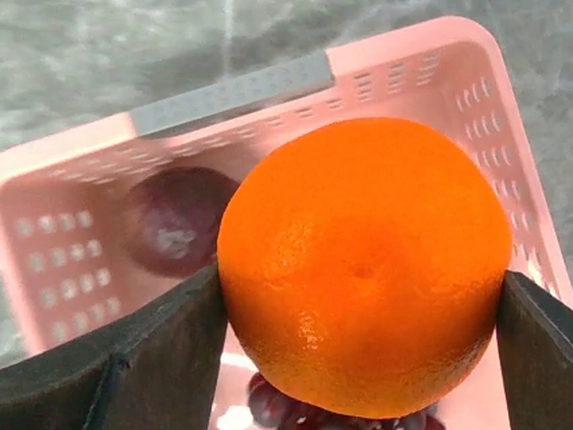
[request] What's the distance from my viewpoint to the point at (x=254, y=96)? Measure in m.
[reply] 0.229
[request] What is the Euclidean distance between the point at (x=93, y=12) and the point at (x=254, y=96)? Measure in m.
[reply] 0.140
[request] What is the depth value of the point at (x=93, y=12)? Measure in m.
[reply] 0.321
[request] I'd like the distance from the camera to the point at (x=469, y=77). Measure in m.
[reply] 0.243
